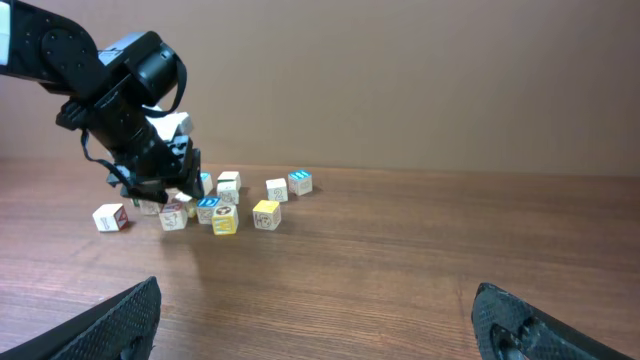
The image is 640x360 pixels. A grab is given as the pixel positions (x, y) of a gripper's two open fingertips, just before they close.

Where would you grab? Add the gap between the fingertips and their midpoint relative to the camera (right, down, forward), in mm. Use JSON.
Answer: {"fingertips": [[250, 219], [286, 220]], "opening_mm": 54, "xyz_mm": [-69, 59, 464]}

